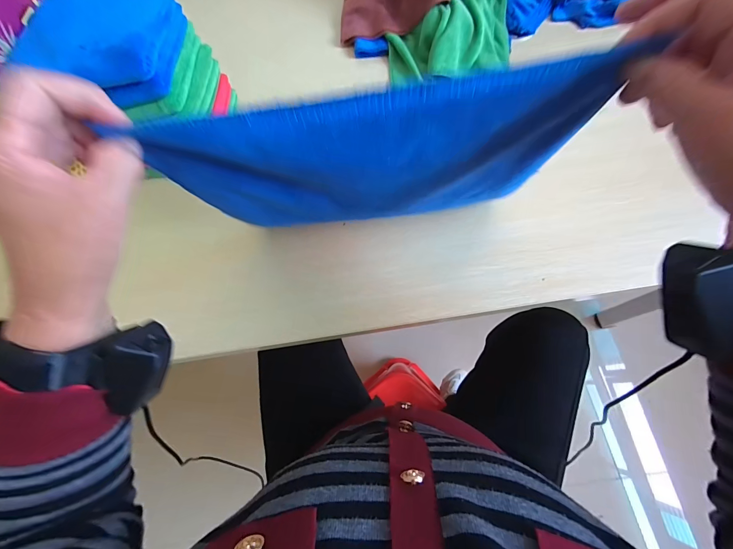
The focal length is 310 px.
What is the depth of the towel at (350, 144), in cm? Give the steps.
Opposite edges: (98, 134), (671, 41)
Physical size ≈ 47.0 cm
Size in pixels = √((671 - 98)² + (134 - 41)²) = 580 px
Depth = focal length · physical size / size in pixels = 310 · 47.0 / 580 = 25.1 cm
